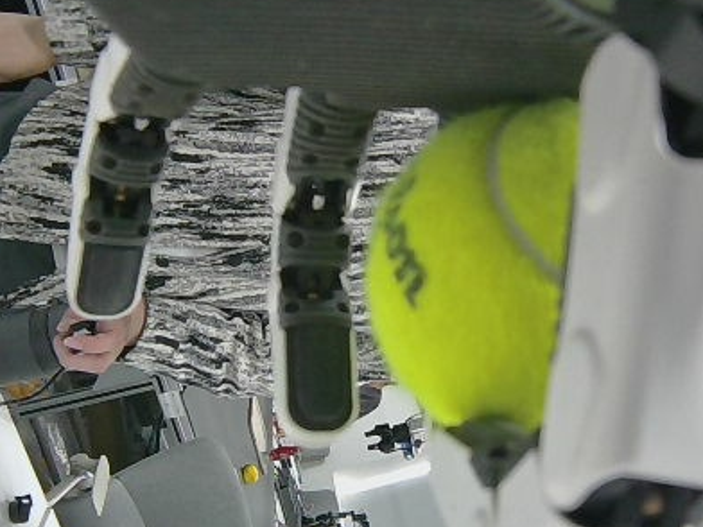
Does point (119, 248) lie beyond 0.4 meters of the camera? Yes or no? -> no
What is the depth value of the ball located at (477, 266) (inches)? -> 4.0 inches
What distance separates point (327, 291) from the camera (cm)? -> 20.1 centimeters
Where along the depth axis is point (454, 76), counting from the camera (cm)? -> 9.9 centimeters
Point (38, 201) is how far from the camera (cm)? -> 128.9 centimeters
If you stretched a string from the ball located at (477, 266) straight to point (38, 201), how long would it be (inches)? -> 50.8 inches
